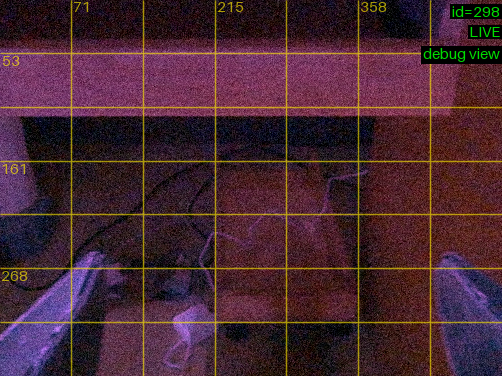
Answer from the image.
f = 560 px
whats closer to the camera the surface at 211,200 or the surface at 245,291 The surface at 245,291.
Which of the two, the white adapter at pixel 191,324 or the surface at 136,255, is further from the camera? The surface at 136,255.
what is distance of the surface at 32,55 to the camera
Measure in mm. ~337 millimeters.
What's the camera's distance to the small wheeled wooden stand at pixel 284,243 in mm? ~1108 millimeters.
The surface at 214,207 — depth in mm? ~1189 millimeters.
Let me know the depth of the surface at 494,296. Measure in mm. ~89 millimeters.
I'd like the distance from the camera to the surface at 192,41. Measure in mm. ~342 millimeters.
